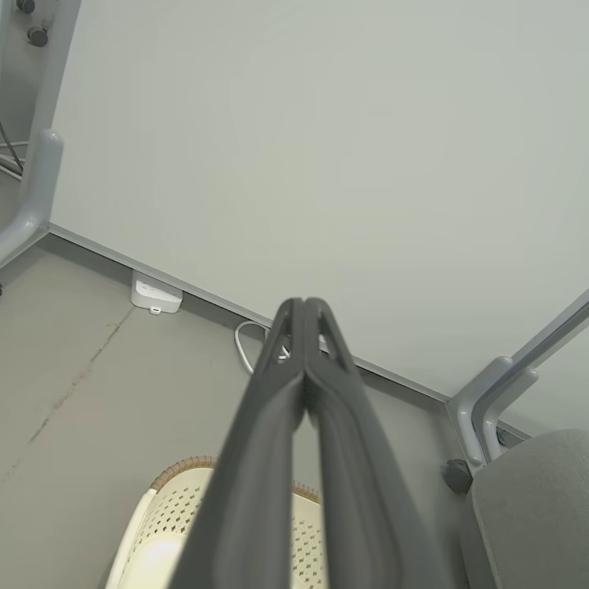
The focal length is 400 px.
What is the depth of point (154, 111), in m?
0.609
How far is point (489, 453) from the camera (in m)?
0.890
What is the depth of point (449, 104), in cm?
59.4
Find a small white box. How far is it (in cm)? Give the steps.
Pixel: (156, 297)
Edge pixels: (133, 287), (179, 307)
Size in pixels = sqrt((179 - 133)^2 + (307 - 287)^2) = 50 px
Physical size: about 9.4 cm
Distance from the camera = focal length * physical size / size in pixels = 400 * 9.4 / 50 = 75.2 cm
